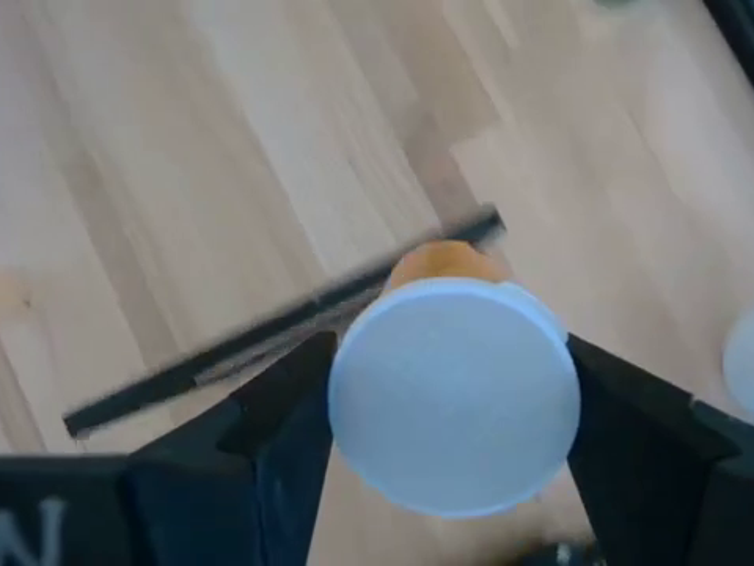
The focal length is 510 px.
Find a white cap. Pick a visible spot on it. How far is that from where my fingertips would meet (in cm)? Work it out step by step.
Where the fingertips would meet: at (441, 369), depth ≈ 10.9 cm
White cap: at (450, 392), depth ≈ 8.7 cm
Ahead = object depth - fingertip depth = 8.7 - 10.9 = -2.2 cm
Right of the fingertips ≈ -0.1 cm
Down from the fingertips ≈ 0.0 cm
Distance = √(ahead² + right² + down²) = √((-2.2)² + (-0.1)² + 0.0²) = 2.2 cm
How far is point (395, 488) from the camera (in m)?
0.091
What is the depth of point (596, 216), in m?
0.407
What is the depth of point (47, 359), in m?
0.391
